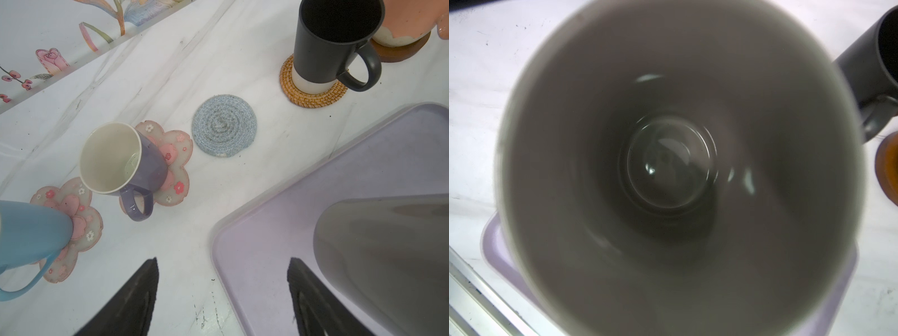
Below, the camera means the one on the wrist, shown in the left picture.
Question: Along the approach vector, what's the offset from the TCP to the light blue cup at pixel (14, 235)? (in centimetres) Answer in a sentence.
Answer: For the fingertips to be even with the light blue cup at pixel (14, 235), the arm must advance 10.2 centimetres.

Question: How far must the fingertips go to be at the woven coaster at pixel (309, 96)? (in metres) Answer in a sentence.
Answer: The separation between the fingertips and the woven coaster at pixel (309, 96) measures 0.292 metres.

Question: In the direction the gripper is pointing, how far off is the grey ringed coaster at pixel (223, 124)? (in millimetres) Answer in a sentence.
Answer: Along the gripper's pointing direction, the grey ringed coaster at pixel (223, 124) lies ahead of the fingertips by 244 millimetres.

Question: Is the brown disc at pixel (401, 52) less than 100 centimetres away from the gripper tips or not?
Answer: yes

